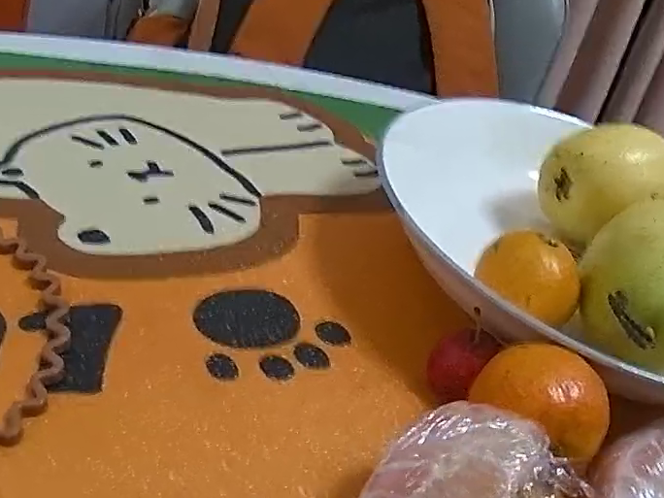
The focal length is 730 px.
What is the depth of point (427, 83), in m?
0.620
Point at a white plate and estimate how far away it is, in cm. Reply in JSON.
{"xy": [456, 163], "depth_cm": 32.0}
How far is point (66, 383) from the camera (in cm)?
19.8
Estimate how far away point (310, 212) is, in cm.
30.0
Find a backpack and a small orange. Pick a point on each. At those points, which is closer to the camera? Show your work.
Backpack: pixel (375, 1), depth ~ 61.7 cm
Small orange: pixel (547, 386), depth ~ 20.4 cm
Depths: 20.4 < 61.7
Answer: small orange
